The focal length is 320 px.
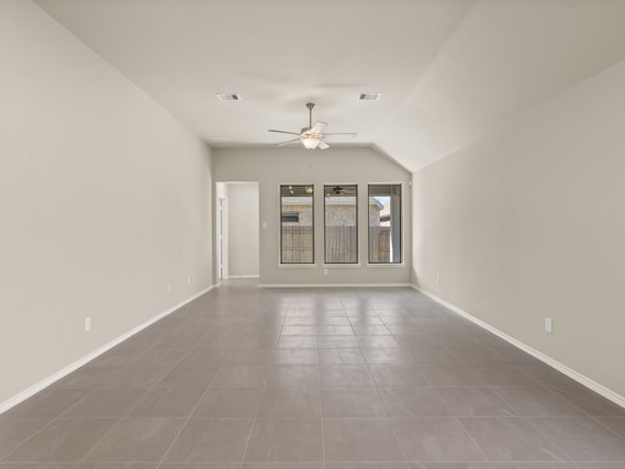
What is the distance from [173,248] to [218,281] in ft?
8.26

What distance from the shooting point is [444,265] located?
539cm

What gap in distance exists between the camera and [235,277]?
876 cm

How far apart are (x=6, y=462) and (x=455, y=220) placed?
17.2ft

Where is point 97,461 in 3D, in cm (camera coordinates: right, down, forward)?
(-117, 123, 173)

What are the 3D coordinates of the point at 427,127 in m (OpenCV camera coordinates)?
(1.75, -1.61, 4.87)

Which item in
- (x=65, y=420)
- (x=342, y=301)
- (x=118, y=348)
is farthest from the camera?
(x=342, y=301)

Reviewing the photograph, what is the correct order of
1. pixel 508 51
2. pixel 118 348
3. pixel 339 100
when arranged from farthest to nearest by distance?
pixel 339 100
pixel 118 348
pixel 508 51

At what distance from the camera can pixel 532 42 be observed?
8.38ft

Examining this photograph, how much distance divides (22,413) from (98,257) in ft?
4.69

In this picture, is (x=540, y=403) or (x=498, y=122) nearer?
(x=540, y=403)

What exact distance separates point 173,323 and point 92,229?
5.77 feet

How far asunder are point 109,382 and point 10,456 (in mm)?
865

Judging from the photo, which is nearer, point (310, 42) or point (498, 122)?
point (310, 42)

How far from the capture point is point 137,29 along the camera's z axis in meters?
2.84

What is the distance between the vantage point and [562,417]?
2.15 m

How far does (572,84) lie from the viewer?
2.69 meters

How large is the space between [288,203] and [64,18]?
16.6ft

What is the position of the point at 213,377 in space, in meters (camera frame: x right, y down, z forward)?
(-0.85, 1.23, 2.75)

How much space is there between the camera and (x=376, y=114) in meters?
5.08

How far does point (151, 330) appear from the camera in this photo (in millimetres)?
4025

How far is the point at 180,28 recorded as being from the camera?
284cm

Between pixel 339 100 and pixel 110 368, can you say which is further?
pixel 339 100
